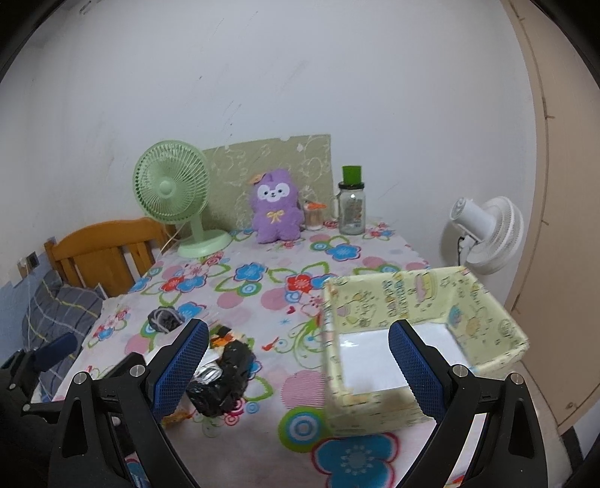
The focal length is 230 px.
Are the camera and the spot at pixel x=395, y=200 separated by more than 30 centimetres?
yes
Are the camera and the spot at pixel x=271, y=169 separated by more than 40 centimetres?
yes
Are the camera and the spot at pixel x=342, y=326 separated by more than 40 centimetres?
no
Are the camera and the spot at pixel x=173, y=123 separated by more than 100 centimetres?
no
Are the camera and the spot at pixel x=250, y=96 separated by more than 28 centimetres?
yes
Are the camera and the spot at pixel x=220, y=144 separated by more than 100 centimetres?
no
